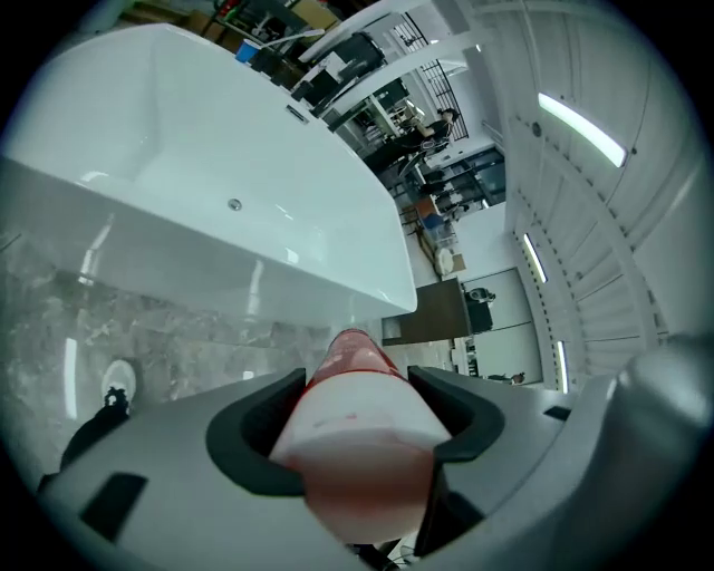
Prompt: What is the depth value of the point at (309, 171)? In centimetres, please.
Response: roughly 66.3 centimetres

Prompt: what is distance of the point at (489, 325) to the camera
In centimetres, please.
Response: roughly 188.0 centimetres

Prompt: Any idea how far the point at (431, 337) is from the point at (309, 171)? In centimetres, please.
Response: roughly 131.6 centimetres

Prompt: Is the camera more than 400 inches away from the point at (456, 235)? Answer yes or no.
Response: no

